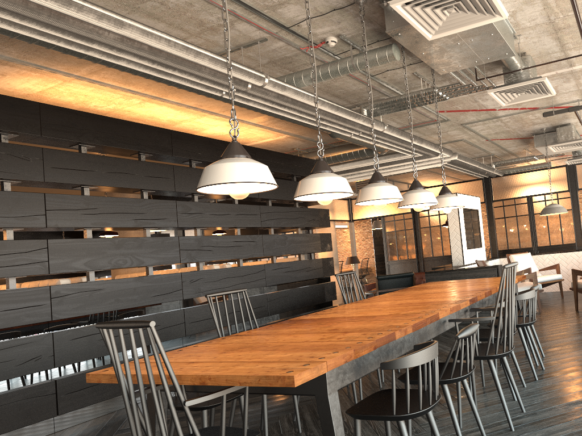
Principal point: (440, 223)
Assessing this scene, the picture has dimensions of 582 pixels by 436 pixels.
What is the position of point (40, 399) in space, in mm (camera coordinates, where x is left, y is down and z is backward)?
(3174, 1406, -3748)

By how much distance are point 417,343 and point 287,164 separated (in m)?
4.87

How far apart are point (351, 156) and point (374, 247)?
10.6 m

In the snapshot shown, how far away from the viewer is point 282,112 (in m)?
4.88

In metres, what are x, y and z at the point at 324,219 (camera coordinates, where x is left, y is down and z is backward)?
(1.83, -0.05, -7.45)

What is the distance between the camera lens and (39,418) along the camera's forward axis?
3730 mm

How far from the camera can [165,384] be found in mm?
1723

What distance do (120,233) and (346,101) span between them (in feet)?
13.9

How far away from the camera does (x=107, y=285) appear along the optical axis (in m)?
4.32

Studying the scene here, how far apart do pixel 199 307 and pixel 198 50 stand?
2.96m

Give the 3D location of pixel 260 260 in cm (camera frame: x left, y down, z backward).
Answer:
(586, 122, -1533)

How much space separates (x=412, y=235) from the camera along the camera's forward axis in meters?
13.2

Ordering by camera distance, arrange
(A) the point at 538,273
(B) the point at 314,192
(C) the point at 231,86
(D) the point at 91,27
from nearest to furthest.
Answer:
(C) the point at 231,86, (B) the point at 314,192, (D) the point at 91,27, (A) the point at 538,273

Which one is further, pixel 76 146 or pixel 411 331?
pixel 76 146

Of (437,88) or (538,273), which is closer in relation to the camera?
(437,88)

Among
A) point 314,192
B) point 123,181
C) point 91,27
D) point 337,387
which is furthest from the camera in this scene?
point 123,181

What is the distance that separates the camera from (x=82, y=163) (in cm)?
424

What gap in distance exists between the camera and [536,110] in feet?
23.7

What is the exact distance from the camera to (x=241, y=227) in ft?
19.5

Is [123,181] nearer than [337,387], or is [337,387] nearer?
[337,387]

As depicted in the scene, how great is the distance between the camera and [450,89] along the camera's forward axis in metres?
5.24

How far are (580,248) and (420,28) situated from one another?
813 cm

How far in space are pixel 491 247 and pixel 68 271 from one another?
8.46 m
